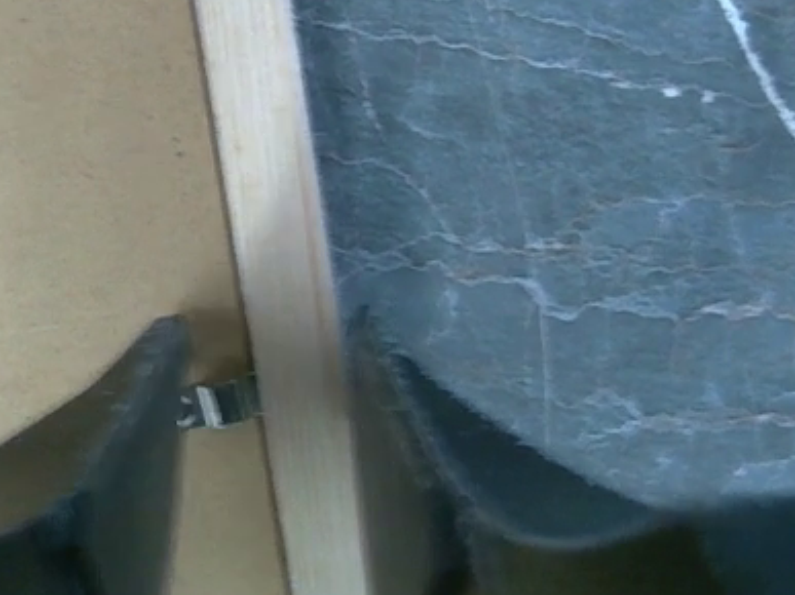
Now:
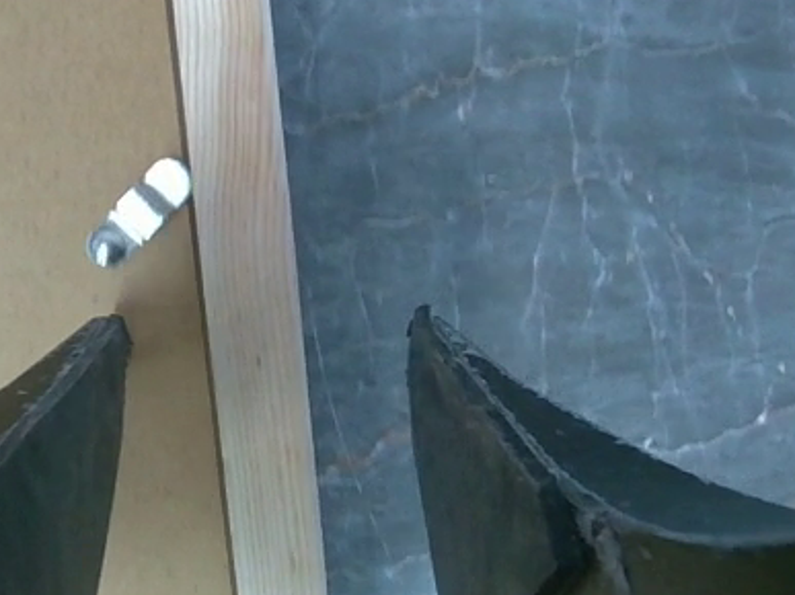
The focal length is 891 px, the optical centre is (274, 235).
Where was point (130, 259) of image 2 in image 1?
moved
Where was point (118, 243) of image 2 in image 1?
moved
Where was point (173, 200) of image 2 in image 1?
moved
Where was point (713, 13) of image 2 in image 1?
out of view
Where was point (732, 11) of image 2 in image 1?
out of view
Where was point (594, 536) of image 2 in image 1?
on the gripper
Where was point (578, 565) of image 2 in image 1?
on the gripper
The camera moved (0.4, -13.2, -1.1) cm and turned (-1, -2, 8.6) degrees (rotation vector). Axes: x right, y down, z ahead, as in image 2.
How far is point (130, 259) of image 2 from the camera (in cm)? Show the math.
Match in image 1: it moved, so can't triangulate
Estimated depth ≈ 15.6 cm
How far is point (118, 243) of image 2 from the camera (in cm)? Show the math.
Match in image 1: it moved, so can't triangulate
Estimated depth ≈ 15.4 cm
